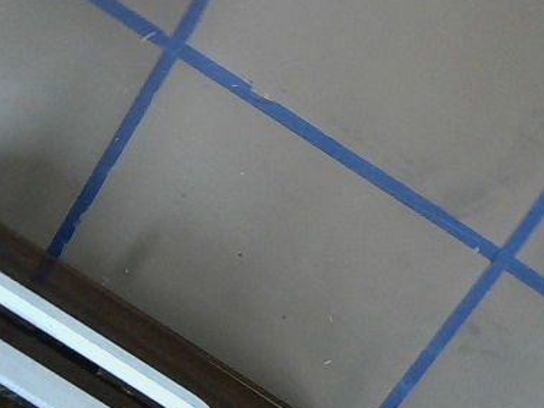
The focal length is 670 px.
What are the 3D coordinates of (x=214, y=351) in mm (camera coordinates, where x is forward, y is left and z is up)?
(444, 39, -100)

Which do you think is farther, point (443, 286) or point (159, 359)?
point (443, 286)

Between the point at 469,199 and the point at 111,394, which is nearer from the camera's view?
the point at 111,394

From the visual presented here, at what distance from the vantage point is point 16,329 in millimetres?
322

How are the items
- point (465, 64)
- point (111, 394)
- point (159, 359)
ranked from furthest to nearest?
point (465, 64), point (159, 359), point (111, 394)

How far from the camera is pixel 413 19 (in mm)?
415

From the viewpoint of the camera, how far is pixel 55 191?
0.437 m

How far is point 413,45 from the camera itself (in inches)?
16.40

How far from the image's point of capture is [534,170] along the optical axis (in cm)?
42.2

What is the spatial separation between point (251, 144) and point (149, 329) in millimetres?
135

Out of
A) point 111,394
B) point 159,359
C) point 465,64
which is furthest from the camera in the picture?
point 465,64

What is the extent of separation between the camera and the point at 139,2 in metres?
0.420

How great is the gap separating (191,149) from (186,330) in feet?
0.399

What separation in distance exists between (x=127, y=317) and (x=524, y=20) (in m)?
0.302

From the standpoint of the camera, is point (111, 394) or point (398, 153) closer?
point (111, 394)

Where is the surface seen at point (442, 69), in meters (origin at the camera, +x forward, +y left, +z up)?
(0.417, -0.103, 0.081)

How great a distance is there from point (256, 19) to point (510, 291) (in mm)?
235

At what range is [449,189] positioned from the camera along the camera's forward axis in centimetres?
42.6

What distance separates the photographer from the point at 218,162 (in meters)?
0.430

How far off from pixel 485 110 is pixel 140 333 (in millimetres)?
253

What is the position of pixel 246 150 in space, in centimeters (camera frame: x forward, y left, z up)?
(42.8, 1.7, 3.4)

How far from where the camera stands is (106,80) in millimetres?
427

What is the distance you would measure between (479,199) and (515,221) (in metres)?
0.026
